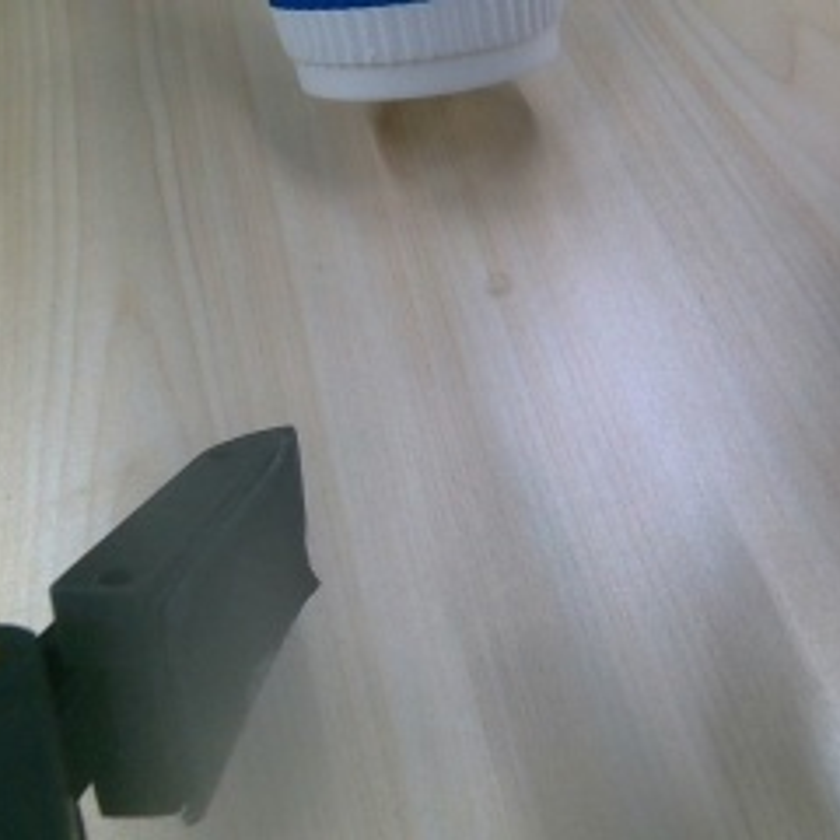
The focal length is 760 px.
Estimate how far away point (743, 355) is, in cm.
15.4
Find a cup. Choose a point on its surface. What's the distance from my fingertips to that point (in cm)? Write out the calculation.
Where the fingertips would meet: pixel (590, 463), depth ≈ 11.2 cm
Cup: pixel (379, 50), depth ≈ 14.0 cm
Ahead = object depth − fingertip depth = 14.0 − 11.2 = 2.8 cm
Right of the fingertips ≈ -3.7 cm
Down from the fingertips ≈ -7.4 cm
Straight-line distance = √(ahead² + right² + down²) = √(2.8² + (-3.7)² + (-7.4)²) = 8.7 cm
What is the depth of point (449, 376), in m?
0.154
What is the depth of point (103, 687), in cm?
6.4
